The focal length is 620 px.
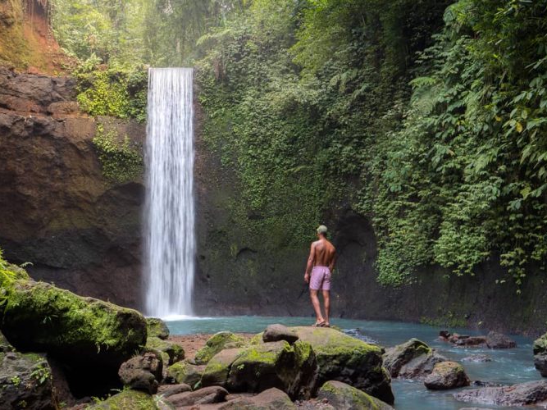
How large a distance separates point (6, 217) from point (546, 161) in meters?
14.3

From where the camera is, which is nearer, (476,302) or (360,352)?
(360,352)

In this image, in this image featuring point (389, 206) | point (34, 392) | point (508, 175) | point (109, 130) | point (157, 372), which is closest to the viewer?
point (34, 392)

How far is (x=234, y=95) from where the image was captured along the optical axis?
19.5 m

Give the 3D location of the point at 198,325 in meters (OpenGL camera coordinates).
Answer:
(-1.76, -2.83, -14.48)

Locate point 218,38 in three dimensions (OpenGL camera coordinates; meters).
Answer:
(-1.82, 5.53, -20.59)

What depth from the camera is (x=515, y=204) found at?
10620 mm

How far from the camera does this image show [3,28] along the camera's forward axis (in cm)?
1797

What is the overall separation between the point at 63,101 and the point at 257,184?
20.0 feet

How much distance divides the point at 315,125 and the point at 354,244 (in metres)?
3.67

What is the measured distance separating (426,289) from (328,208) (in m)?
4.13

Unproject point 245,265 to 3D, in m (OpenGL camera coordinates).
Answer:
(-0.82, -1.78, -18.26)

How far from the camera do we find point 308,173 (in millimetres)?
17847

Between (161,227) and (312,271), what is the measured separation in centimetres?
870

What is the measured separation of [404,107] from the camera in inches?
604

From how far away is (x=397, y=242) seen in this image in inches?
571

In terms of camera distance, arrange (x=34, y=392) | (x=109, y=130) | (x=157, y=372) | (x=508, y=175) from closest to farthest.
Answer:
(x=34, y=392) < (x=157, y=372) < (x=508, y=175) < (x=109, y=130)

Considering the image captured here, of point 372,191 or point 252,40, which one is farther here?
point 252,40

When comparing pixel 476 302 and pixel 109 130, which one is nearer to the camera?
pixel 476 302

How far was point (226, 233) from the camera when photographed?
60.5 feet

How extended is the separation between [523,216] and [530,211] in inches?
5.4

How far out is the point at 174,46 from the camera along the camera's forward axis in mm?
27687

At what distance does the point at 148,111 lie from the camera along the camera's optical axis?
19040 millimetres
